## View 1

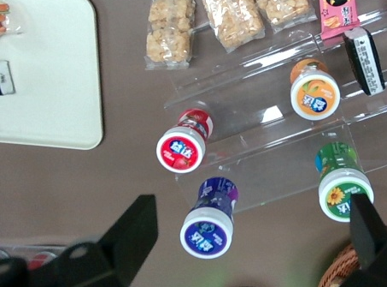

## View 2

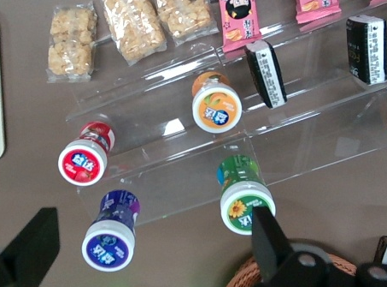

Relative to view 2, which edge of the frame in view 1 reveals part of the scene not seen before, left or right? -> Left
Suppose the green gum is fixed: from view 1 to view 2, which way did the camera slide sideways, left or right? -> Right
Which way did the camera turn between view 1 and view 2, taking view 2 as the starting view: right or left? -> Left
